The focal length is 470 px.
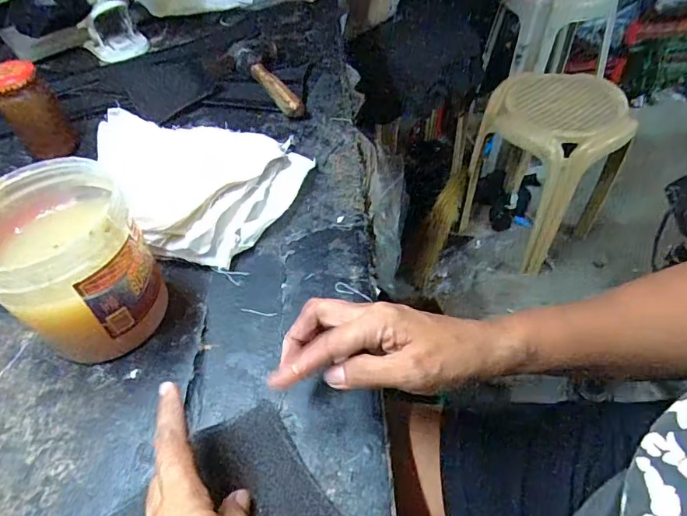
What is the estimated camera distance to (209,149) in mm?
556

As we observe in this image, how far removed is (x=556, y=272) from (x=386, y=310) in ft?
3.961

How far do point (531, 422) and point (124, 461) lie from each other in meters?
0.309

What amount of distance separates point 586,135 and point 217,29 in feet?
2.714

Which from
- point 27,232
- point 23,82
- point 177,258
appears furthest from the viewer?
point 23,82

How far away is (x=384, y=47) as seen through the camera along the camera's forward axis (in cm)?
139.8

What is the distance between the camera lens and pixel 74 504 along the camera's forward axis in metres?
0.315

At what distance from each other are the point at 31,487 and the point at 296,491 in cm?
19.3

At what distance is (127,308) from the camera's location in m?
0.363

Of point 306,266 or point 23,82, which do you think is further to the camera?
point 23,82

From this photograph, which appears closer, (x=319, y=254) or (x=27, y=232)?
(x=27, y=232)

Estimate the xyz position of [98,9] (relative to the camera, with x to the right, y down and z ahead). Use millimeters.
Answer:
(-381, -385, 730)

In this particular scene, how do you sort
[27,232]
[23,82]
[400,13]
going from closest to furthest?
1. [27,232]
2. [23,82]
3. [400,13]

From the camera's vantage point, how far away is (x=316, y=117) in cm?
61.0

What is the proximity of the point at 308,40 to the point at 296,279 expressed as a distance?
0.478 meters

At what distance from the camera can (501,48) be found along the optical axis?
63.09 inches

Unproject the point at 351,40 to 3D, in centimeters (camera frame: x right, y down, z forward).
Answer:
(2.0, -59.1, 130.5)

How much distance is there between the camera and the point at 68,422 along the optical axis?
0.356 m

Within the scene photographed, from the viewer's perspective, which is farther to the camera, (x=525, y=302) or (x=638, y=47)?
(x=638, y=47)

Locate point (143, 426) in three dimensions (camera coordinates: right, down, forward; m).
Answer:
(-0.152, 0.128, 0.350)

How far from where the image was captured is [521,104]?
1.165 meters

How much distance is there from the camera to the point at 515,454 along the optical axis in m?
0.372

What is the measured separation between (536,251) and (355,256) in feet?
3.342
